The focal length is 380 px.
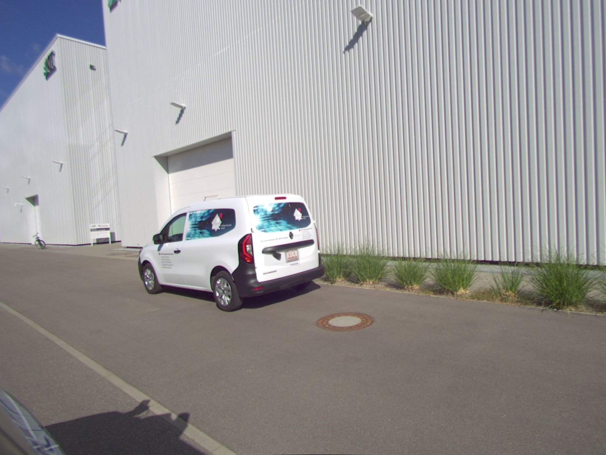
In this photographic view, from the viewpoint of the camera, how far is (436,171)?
27.5 ft

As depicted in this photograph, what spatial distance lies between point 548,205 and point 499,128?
174 cm

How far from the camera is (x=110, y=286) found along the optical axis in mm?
9463

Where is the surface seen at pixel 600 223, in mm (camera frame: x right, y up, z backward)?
(5201, 77, -6372)

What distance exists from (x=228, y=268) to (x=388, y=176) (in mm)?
4912

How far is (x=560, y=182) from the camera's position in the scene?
675 cm

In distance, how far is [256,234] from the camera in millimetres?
5673

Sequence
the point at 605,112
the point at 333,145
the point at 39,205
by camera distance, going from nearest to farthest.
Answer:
the point at 605,112
the point at 333,145
the point at 39,205

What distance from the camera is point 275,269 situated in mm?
5843

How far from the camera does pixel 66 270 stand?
13.8 meters

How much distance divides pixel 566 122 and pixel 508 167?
1.19 metres

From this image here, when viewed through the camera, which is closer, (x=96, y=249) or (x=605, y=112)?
(x=605, y=112)

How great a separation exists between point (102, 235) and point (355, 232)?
2398 cm

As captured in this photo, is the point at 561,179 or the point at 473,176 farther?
the point at 473,176

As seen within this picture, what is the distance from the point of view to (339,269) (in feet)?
24.3

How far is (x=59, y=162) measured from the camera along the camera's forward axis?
28745 mm

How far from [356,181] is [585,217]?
16.7 ft

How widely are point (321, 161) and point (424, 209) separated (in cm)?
342

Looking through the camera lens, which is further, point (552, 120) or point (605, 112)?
point (552, 120)

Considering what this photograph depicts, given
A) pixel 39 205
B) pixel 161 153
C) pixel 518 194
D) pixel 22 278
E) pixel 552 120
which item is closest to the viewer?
pixel 552 120

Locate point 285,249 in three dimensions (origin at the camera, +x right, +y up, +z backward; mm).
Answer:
(-269, -331, -5963)

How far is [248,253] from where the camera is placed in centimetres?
569

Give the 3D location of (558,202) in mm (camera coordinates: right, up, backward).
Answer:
(4744, 456, -6800)
